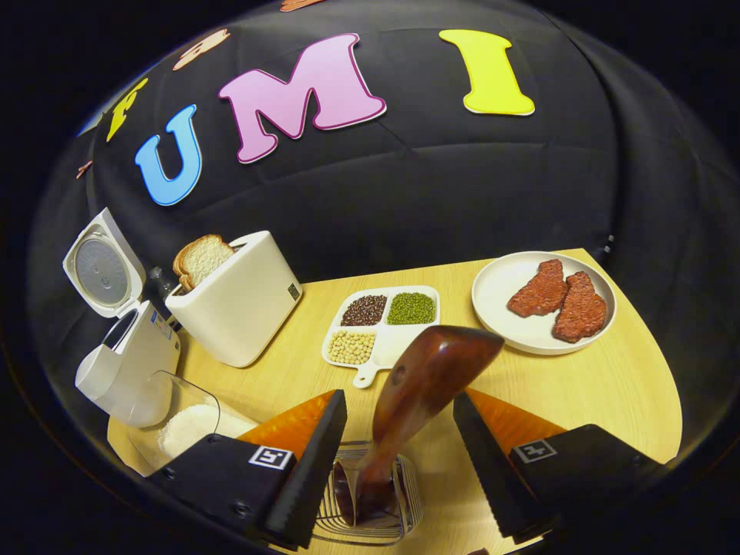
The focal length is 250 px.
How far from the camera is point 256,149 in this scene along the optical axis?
442 millimetres

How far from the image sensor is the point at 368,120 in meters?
0.39

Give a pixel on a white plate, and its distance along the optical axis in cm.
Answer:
(502, 289), 31.4 cm

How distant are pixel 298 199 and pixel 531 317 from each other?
1.666ft

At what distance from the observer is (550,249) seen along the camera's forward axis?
49.9 cm

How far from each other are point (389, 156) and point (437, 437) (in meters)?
0.51

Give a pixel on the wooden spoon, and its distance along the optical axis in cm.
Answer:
(425, 385), 7.6 cm

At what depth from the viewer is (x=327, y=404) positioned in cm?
11.7

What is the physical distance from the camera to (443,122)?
37.1 centimetres

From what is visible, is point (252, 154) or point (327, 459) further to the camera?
point (252, 154)

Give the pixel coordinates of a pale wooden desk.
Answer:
(578,385)

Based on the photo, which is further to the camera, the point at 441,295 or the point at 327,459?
the point at 441,295

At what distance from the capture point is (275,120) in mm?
397

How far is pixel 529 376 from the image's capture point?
0.644 feet

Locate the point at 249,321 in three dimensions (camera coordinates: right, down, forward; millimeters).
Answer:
(-189, 76, 347)

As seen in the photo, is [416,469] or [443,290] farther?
[443,290]

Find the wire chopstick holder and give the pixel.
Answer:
(368, 501)

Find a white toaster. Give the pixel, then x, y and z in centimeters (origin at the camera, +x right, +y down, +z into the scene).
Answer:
[239, 304], at (-19.9, 4.5, 33.4)

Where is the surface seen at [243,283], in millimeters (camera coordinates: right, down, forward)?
(-197, 9, 346)

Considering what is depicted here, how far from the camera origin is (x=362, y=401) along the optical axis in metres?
0.24

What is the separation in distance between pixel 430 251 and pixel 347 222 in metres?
0.20

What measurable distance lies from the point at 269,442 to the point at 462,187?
0.53 meters
